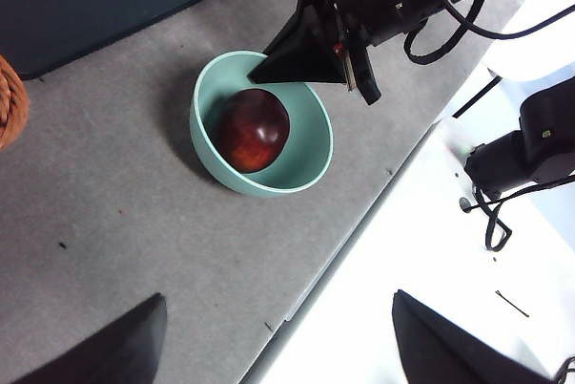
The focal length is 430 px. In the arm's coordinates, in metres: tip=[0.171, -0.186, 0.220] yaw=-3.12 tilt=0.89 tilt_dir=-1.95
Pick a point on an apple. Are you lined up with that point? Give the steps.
Apple: at (253, 127)
Where the gripper would land if lowered straight down: (150, 363)
Offset right in the picture ~ 0.042 m
Offset up in the picture ~ 0.158 m
Picture right, in the arm's axes = (cos(yaw), sin(yaw)) = (cos(-3.12), sin(-3.12)) = (-1.000, -0.022)
Picture up, in the arm's axes = (-sin(yaw), cos(yaw)) = (0.022, -1.000)
Move = offset right * picture right + offset up * picture up = 0.042 * (-1.000, -0.022) + 0.158 * (0.022, -1.000) = (-0.039, -0.159) m
Goal = tip + move = (0.171, -0.186) + (-0.039, -0.159) = (0.132, -0.345) m
Distance to move = sqrt((-0.039)**2 + (-0.159)**2) = 0.164 m
Lined up (within 0.02 m)? 0.164 >= 0.02, so no
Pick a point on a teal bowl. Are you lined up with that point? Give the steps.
Teal bowl: at (304, 160)
Where the gripper would land if lowered straight down: (150, 363)
Offset right in the picture ~ 0.100 m
Offset up in the picture ~ 0.161 m
Picture right, in the arm's axes = (cos(yaw), sin(yaw)) = (cos(-3.12), sin(-3.12)) = (-1.000, -0.022)
Picture up, in the arm's axes = (-sin(yaw), cos(yaw)) = (0.022, -1.000)
Move = offset right * picture right + offset up * picture up = 0.100 * (-1.000, -0.022) + 0.161 * (0.022, -1.000) = (-0.096, -0.163) m
Goal = tip + move = (0.171, -0.186) + (-0.096, -0.163) = (0.075, -0.349) m
Distance to move = sqrt((-0.096)**2 + (-0.163)**2) = 0.189 m
Lined up (within 0.02 m)? 0.189 >= 0.02, so no
